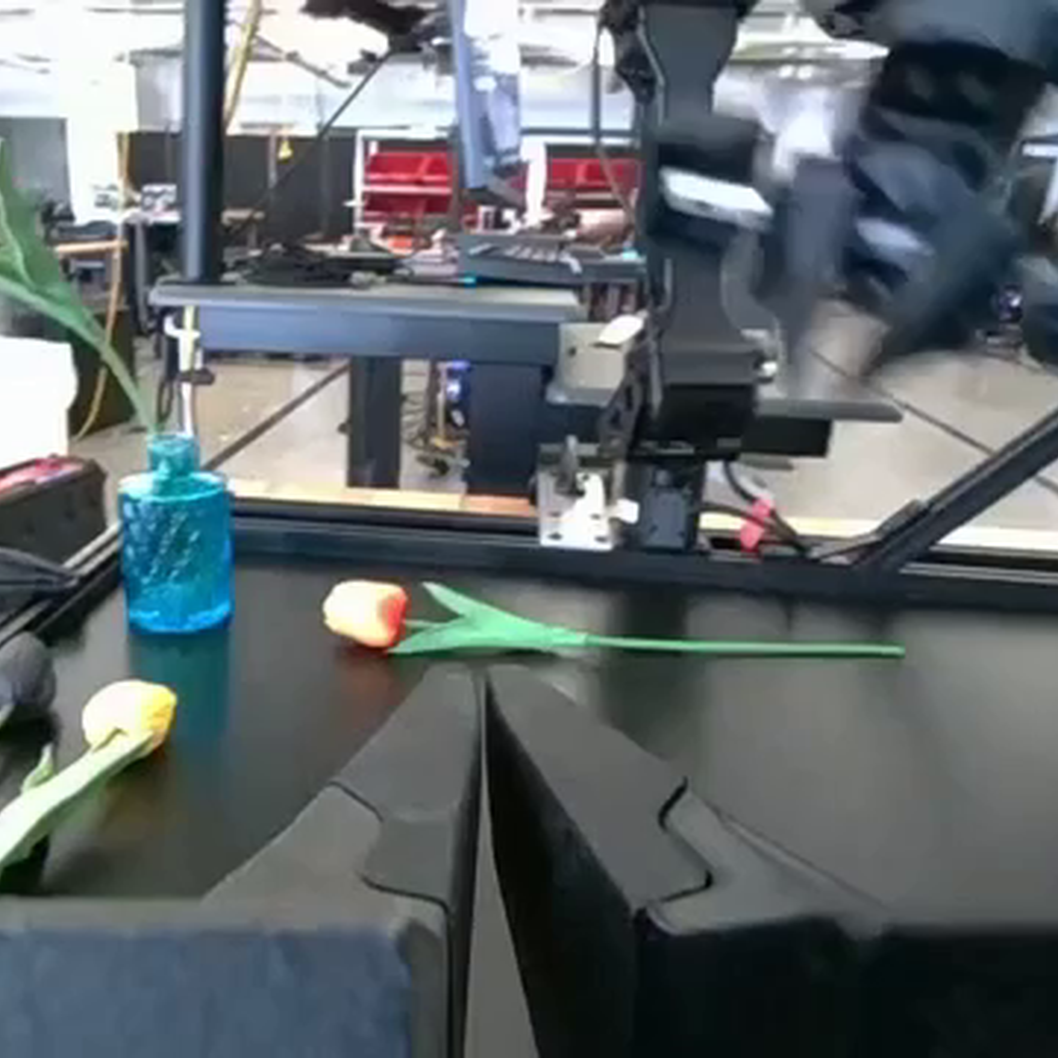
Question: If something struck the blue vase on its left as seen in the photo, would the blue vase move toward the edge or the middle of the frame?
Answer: the middle

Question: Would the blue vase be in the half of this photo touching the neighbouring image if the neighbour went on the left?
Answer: yes

